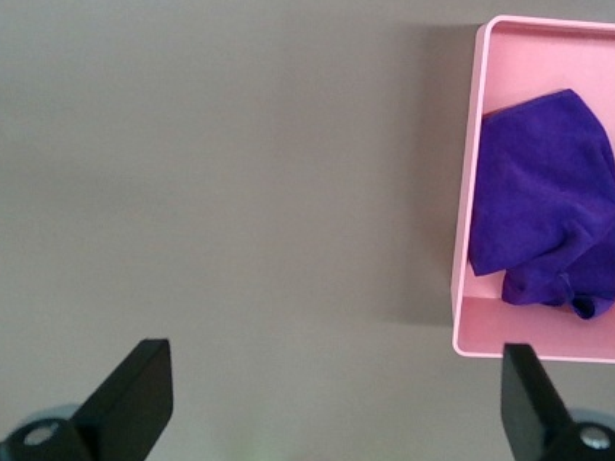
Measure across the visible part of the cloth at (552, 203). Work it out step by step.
Physical size ≈ 23.2 cm
Edges: (541, 304), (565, 90)
Size in pixels = √((565 - 541)² + (304 - 90)²) = 215 px
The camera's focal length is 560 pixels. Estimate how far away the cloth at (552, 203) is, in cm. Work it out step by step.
Depth = focal length × physical size / size in pixels = 560 × 23.2 / 215 = 60.4 cm
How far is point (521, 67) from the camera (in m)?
0.574
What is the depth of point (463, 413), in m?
0.676
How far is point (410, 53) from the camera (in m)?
0.569
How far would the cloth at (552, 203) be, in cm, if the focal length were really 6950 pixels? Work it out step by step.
Depth = focal length × physical size / size in pixels = 6950 × 23.2 / 215 = 750.0 cm
